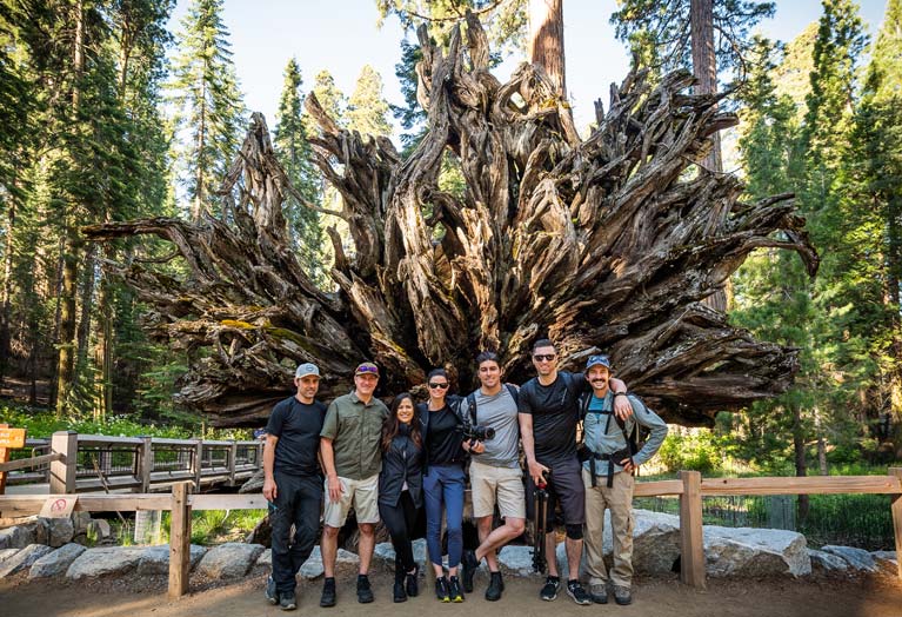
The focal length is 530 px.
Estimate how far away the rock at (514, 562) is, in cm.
544.9
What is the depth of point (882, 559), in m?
5.70
